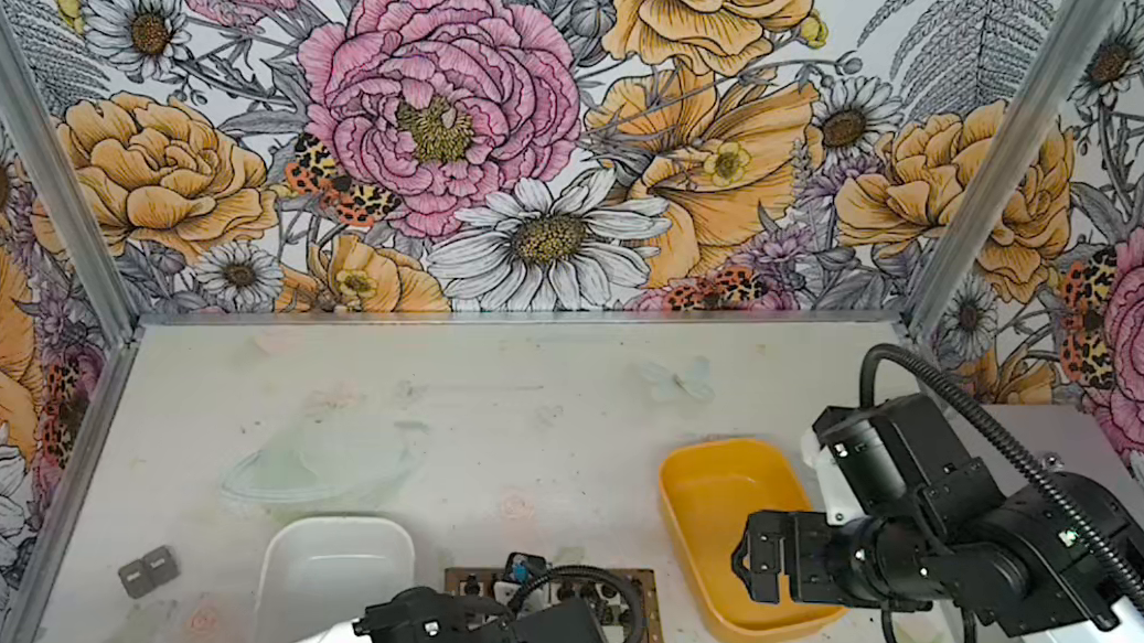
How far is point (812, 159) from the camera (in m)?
1.093
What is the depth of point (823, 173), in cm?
110.2
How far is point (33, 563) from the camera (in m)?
1.033
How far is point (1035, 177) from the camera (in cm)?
103.8
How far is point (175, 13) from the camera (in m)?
0.945
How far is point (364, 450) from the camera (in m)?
1.100
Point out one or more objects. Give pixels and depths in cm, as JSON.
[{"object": "small grey bracket", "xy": [159, 566], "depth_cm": 96.0}]
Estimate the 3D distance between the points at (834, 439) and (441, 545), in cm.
57.4
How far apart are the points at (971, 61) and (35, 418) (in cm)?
121.9
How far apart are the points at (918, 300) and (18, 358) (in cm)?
124.4
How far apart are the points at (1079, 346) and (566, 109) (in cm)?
65.9
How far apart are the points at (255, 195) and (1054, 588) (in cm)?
99.1
